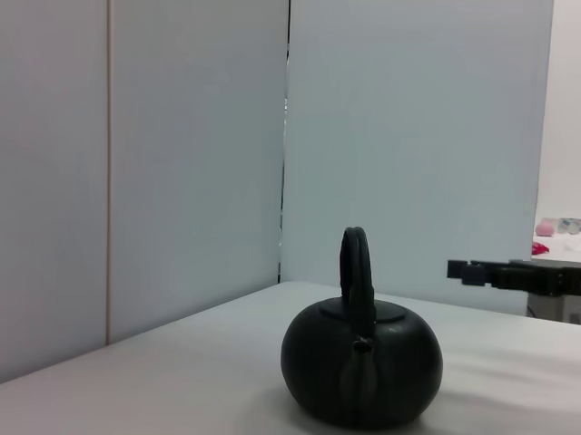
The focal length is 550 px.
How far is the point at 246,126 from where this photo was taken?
2.784 feet

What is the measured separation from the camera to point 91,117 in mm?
577

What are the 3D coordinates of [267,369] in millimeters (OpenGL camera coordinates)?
(-17, -153, -564)

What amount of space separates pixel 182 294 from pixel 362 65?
0.468 metres

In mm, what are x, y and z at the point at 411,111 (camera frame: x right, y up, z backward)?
(200, 171, -871)

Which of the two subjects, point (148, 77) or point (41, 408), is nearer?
point (41, 408)

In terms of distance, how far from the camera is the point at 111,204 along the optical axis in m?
0.613

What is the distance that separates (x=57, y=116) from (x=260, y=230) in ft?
1.419

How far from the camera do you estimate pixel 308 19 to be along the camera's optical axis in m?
0.939

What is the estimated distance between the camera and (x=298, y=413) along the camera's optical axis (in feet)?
1.530

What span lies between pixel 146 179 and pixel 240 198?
8.40 inches

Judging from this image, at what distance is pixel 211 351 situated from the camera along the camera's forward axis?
615 mm

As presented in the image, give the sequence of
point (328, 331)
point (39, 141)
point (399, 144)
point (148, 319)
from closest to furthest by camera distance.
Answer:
point (328, 331) → point (39, 141) → point (148, 319) → point (399, 144)

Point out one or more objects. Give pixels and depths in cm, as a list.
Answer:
- grey panelled wall (181, 163): 71.4 cm

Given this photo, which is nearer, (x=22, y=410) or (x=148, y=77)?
(x=22, y=410)

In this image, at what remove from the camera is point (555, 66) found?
2.168 meters

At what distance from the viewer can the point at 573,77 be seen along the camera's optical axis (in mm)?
2149

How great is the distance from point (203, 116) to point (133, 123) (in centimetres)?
13.7
